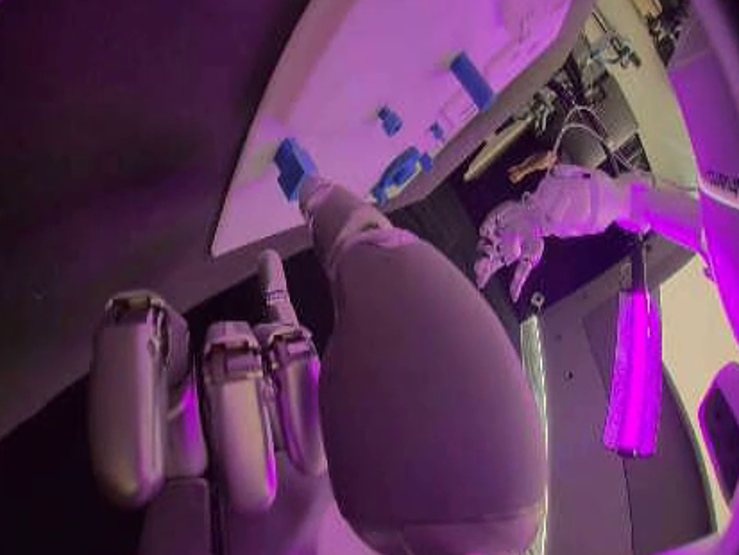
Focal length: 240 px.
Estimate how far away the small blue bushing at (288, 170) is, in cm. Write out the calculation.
True size ≈ 2.2 cm
Endpoints: (278, 181), (307, 152)
Size in the image = √((307 - 278)² + (181 - 152)²) = 41 px
Depth = focal length · true size / size in the image = 240 · 2.2 / 41 = 12.9 cm
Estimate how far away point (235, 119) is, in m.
0.101
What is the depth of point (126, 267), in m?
0.116
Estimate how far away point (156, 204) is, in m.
0.104
